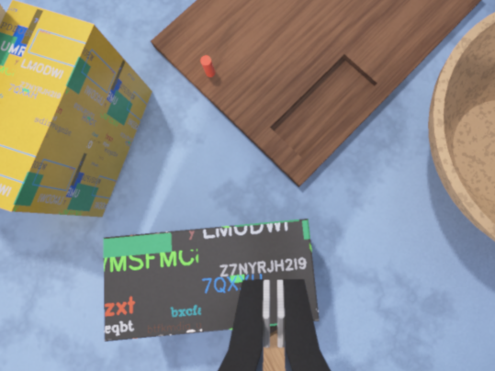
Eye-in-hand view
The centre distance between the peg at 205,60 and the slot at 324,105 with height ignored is 77 millimeters.
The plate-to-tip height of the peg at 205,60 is 18 millimeters.
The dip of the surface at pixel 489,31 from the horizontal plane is 76 degrees.
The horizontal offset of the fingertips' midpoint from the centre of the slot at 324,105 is 104 millimeters.
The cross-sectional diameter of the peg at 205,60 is 6 millimeters.
